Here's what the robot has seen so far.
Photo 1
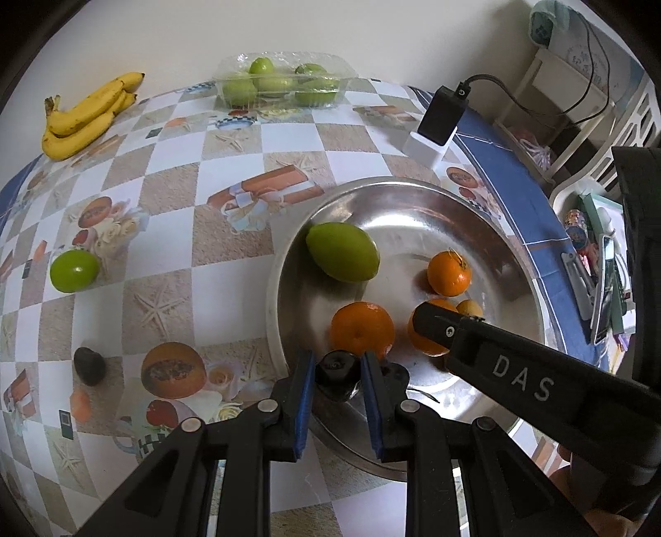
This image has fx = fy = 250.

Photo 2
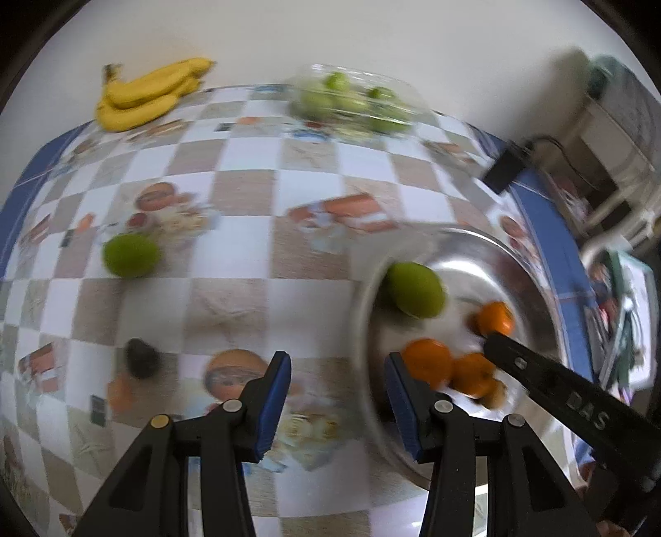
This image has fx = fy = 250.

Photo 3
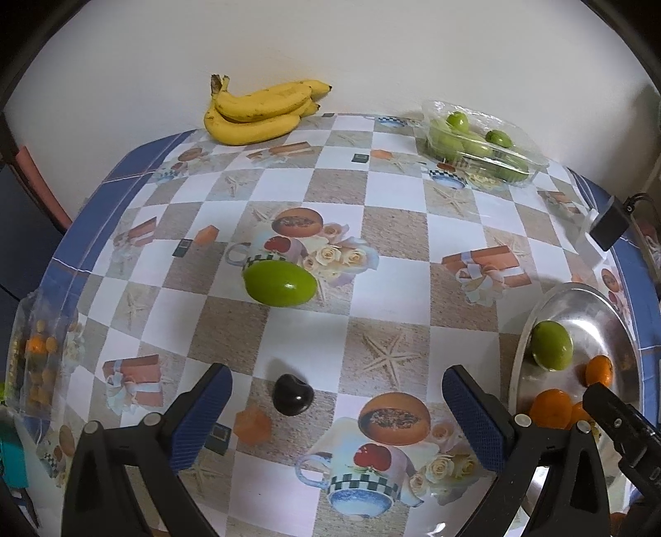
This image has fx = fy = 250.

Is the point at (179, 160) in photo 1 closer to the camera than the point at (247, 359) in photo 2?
no
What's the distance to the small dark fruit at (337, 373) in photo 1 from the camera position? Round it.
~12 cm
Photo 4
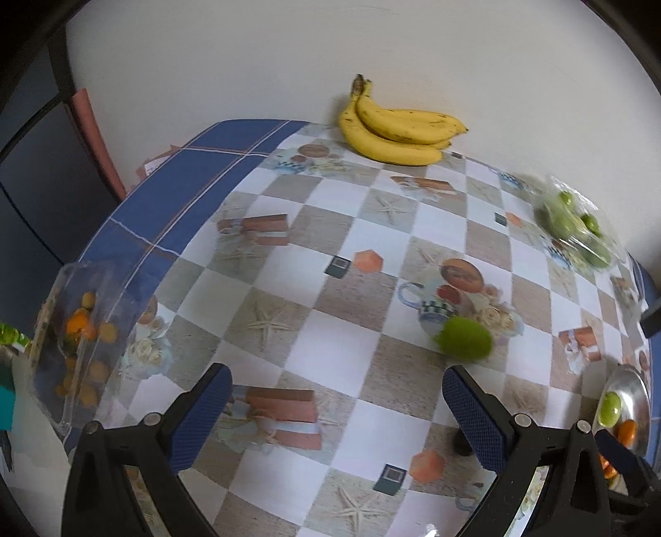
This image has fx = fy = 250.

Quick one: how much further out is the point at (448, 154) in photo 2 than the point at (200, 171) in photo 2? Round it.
~10 cm
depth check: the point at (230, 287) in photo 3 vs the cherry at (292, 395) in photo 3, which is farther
the point at (230, 287) in photo 3
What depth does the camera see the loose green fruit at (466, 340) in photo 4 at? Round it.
~19 cm
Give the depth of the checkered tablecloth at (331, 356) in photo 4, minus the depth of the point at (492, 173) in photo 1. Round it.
-10 cm
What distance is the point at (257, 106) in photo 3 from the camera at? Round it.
~30 cm
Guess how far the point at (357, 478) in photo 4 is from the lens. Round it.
~16 cm
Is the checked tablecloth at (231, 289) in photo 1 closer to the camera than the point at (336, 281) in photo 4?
yes
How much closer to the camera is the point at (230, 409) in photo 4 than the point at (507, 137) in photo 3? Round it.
10 cm
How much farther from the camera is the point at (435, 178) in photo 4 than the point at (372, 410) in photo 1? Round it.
26 cm
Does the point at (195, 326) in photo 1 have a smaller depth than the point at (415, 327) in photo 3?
yes
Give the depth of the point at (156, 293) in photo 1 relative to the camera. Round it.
~16 cm
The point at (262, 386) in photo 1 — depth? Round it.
~15 cm
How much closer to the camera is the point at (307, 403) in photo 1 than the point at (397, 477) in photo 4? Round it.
7 cm
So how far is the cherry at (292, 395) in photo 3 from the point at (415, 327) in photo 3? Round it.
~11 cm
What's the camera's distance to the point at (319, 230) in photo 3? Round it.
~25 cm
